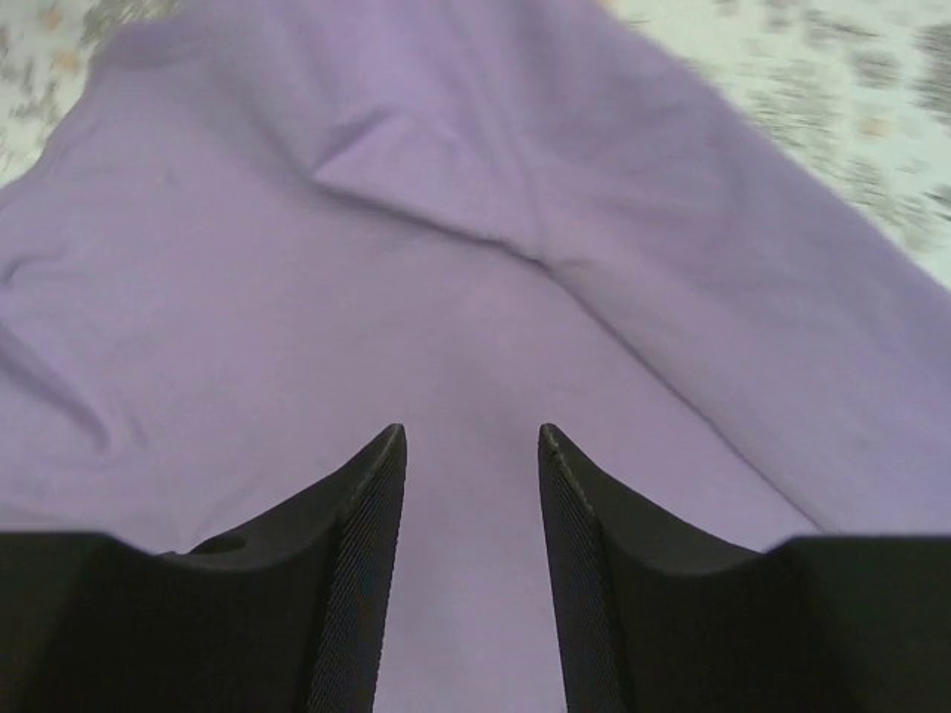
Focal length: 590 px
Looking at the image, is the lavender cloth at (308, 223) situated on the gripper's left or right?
left

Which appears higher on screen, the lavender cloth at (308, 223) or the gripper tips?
the lavender cloth at (308, 223)

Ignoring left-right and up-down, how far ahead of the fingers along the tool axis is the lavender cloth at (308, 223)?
15.9 cm

